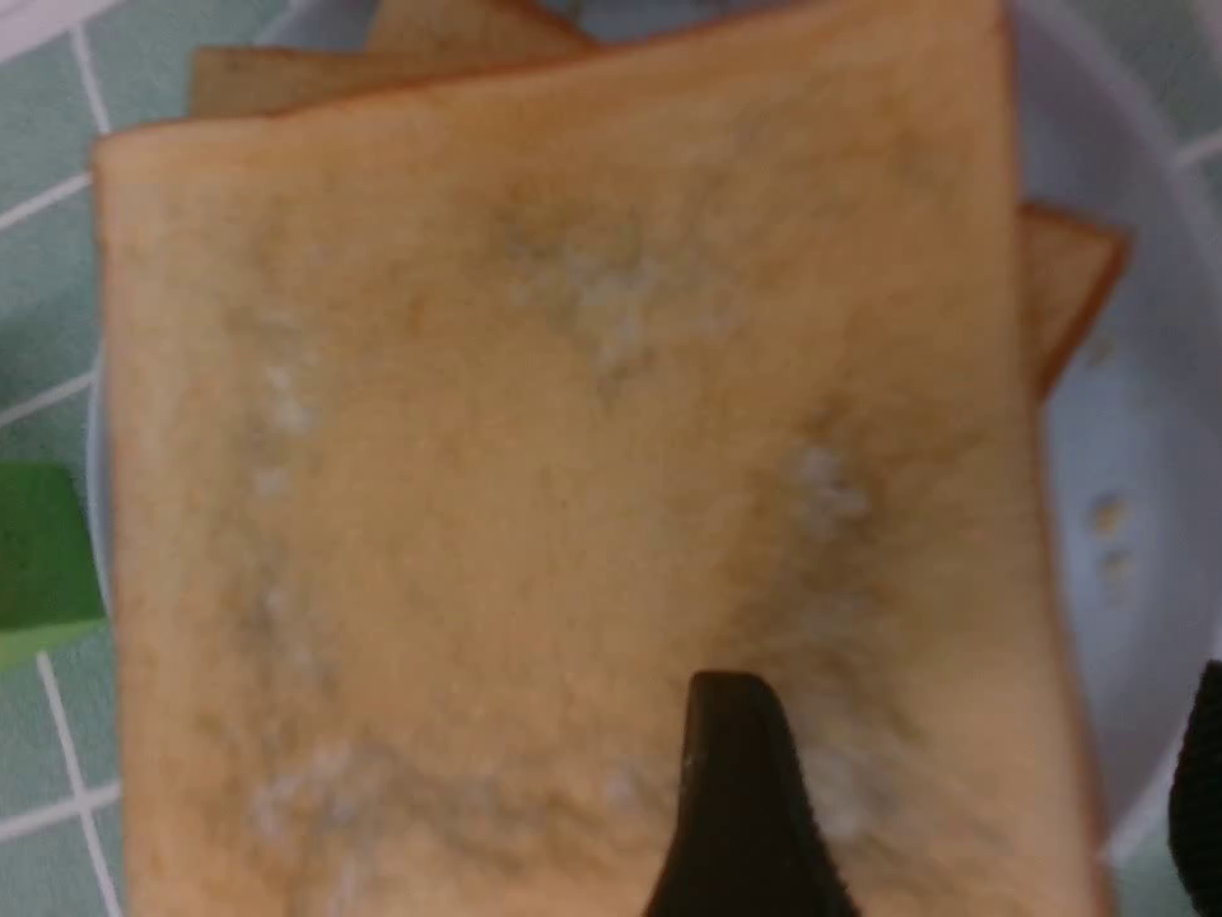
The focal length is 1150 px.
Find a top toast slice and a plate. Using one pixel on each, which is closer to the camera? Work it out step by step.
Top toast slice: pixel (537, 447), depth ~ 15.3 cm
Plate: pixel (1151, 420), depth ~ 18.3 cm
Comparison: 15.3 < 18.3
Closer to the camera: top toast slice
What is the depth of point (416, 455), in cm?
15.7
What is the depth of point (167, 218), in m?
0.17
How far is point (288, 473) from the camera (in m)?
0.16
